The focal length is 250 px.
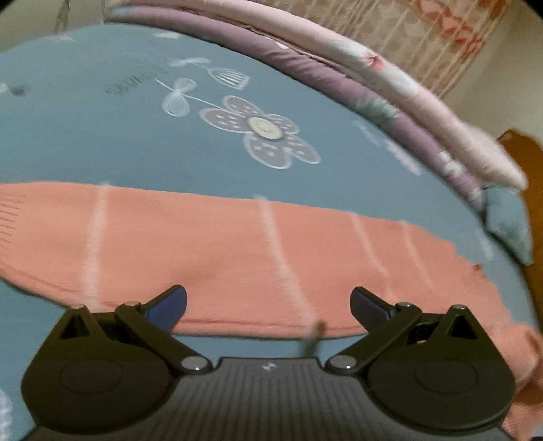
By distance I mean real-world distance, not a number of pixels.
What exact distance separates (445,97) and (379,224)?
94.27 inches

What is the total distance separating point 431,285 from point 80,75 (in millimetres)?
575

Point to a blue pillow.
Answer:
(509, 220)

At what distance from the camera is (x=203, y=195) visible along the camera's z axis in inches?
7.83

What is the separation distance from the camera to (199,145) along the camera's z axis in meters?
0.249

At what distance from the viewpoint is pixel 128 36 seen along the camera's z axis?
1.415 ft

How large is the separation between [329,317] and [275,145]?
0.225 m

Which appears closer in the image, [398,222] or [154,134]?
[154,134]

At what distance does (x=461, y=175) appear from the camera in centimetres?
69.8

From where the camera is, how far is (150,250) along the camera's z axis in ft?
0.492

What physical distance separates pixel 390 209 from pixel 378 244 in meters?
0.123

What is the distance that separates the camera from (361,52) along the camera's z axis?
1.869 ft

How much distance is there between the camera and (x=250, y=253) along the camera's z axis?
7.15 inches

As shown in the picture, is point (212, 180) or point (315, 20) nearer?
point (212, 180)

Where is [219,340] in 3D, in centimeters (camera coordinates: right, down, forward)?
(-3.0, 6.6, 13.9)

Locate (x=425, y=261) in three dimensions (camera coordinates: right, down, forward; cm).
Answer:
(20.9, 4.3, 29.3)

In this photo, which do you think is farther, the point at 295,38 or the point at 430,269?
the point at 295,38

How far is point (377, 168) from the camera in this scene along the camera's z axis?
44.1cm
